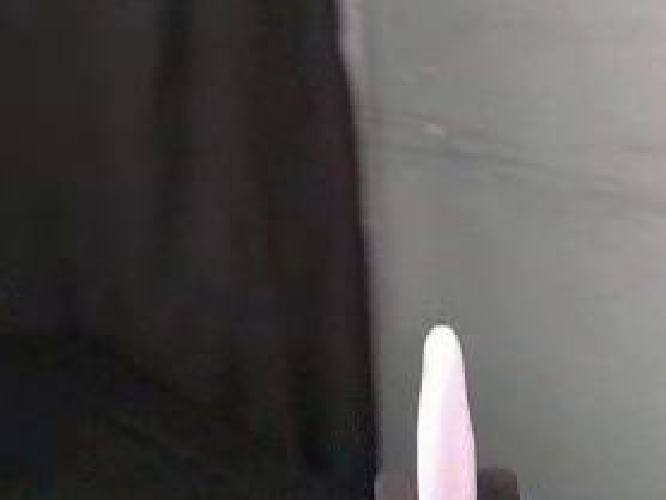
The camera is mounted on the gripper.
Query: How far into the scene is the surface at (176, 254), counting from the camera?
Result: About 94.7 centimetres.
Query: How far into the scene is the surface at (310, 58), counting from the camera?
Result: About 91.8 centimetres.
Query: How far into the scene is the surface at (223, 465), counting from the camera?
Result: About 68.8 centimetres.
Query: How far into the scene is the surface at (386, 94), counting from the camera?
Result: About 92.3 centimetres.
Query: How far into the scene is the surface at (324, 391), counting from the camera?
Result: About 108.5 centimetres.
